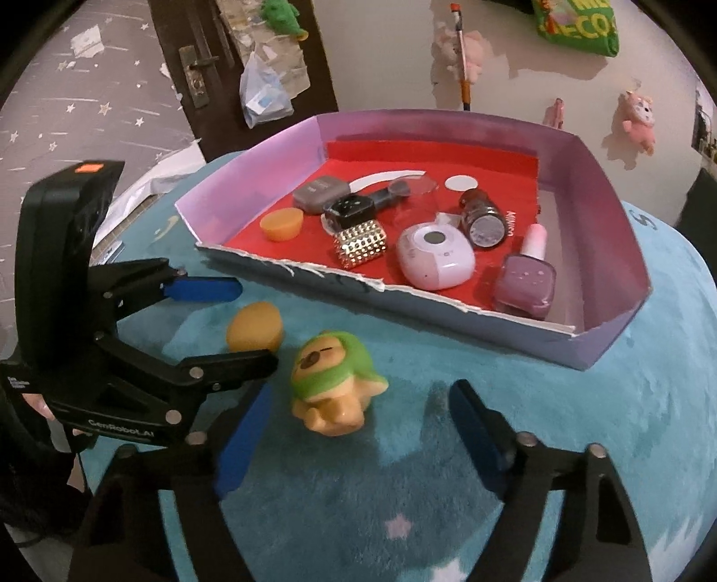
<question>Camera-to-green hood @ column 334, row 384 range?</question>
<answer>10.3 cm</answer>
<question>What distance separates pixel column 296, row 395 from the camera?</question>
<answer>11.1 cm</answer>
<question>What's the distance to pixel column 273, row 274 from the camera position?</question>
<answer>18.1 cm</answer>
